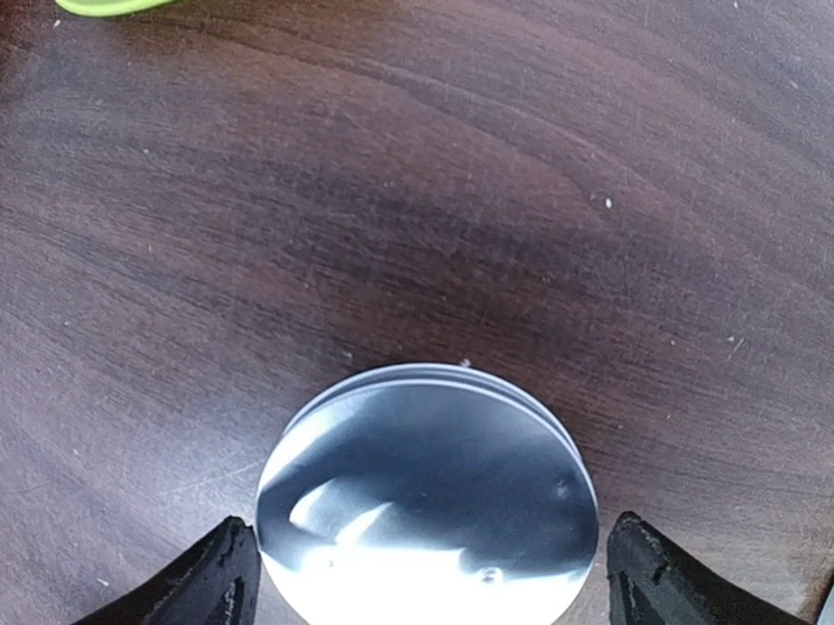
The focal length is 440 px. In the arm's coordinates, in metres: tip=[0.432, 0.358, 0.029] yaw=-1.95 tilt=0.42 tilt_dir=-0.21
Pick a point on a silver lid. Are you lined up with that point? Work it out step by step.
Silver lid: pixel (426, 494)
Spot straight below the gripper: (430, 546)
Offset right in the image ≈ -0.001 m
Offset up in the image ≈ 0.018 m
Image right, in the arm's axes = (cos(yaw), sin(yaw)) = (cos(-1.95), sin(-1.95)) = (-0.370, -0.929)
Image up, in the arm's axes = (-sin(yaw), cos(yaw)) = (0.929, -0.370)
Move = offset right × image right + offset up × image up = -0.001 × (-0.370, -0.929) + 0.018 × (0.929, -0.370) = (0.017, -0.006) m
Goal = tip + move = (0.432, 0.358) + (0.017, -0.006) = (0.449, 0.352) m
Length of the move = √(0.017² + (-0.006)²) = 0.018 m
Lined up (within 0.02 m)? 0.018 < 0.02, so yes
